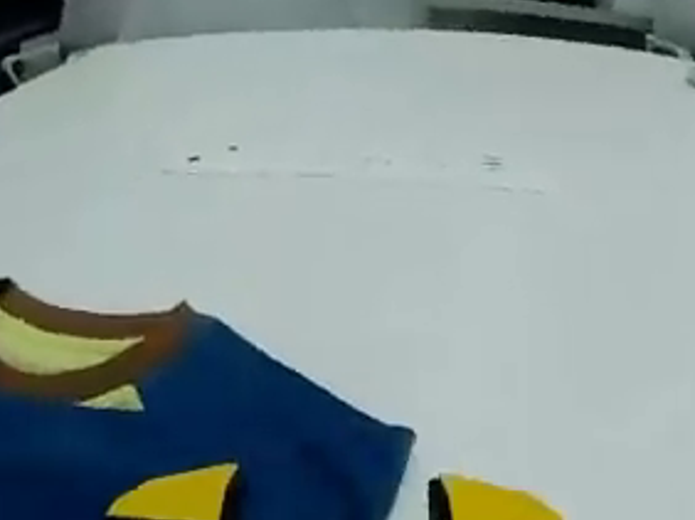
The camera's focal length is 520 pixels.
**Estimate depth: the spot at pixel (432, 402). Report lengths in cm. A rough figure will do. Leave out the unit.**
19

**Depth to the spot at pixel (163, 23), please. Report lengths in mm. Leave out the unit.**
974

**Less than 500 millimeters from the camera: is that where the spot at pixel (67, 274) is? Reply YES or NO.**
YES

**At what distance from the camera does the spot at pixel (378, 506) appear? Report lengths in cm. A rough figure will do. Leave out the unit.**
15

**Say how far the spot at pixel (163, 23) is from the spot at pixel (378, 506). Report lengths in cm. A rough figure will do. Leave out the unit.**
108

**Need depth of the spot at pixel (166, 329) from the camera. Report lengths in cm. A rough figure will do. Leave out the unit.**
22

